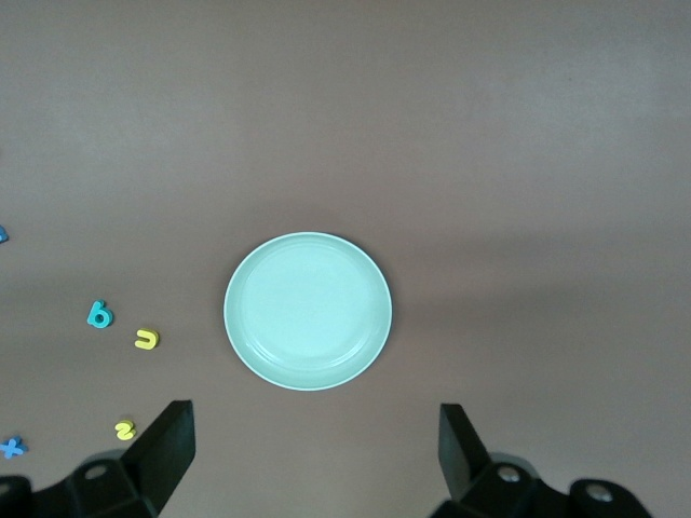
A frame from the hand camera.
The z-distance from the camera to the point at (58, 152) is 47 centimetres.
The point at (649, 455) is at a depth of 58 centimetres.
The point at (354, 284) sits 51 centimetres from the camera.
The estimated distance from the point at (450, 222) to the point at (58, 152) is 46 centimetres.
From the look of it, the point at (529, 498) is 10 centimetres from the camera.
